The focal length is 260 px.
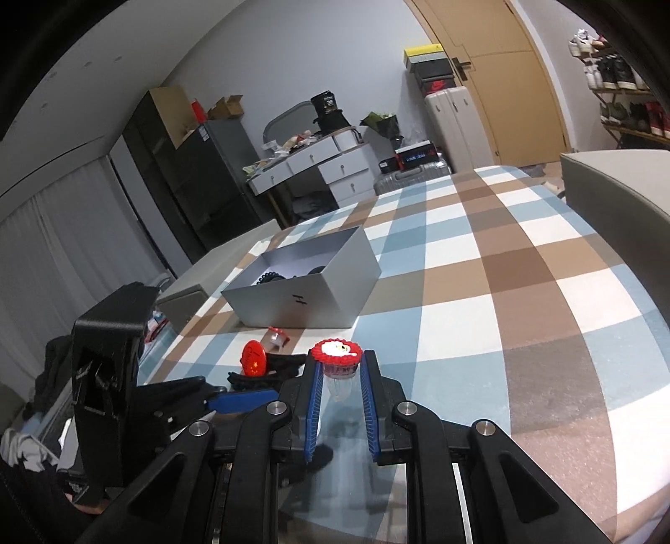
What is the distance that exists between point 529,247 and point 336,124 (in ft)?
5.68

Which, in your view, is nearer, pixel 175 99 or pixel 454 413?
pixel 454 413

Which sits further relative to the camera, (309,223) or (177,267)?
(177,267)

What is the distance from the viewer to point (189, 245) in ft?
8.34

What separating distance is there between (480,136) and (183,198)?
2667mm

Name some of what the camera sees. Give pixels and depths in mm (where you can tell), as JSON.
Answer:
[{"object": "open silver box", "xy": [302, 293], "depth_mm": 243}, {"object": "red-topped clear ring", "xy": [336, 356]}]

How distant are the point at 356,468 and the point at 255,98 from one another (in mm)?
2651

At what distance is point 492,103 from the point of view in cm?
136.6

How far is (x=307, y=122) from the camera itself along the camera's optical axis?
181.6 centimetres

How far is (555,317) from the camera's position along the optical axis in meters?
0.14

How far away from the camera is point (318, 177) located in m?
2.11

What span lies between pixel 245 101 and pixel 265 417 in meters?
2.69

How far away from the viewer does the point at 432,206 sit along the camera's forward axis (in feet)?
1.37

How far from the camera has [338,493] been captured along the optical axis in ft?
0.38

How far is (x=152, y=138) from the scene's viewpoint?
1784 millimetres

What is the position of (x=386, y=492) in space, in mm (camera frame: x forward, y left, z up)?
(107, -24, -109)

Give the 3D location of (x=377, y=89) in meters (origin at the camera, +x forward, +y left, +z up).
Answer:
(1.571, -0.277, 1.593)
